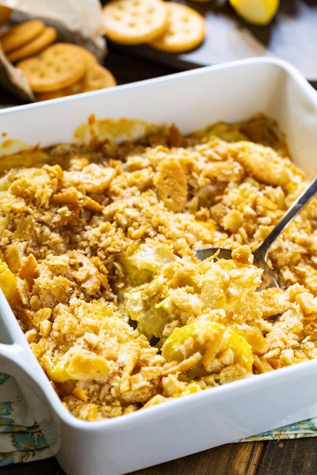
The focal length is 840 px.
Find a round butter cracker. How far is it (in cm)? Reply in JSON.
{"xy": [84, 83], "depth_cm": 49.8}
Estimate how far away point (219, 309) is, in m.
0.341
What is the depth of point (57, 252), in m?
0.371
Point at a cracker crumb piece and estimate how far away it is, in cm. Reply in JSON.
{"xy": [171, 184], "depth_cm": 39.5}
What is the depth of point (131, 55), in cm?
52.6
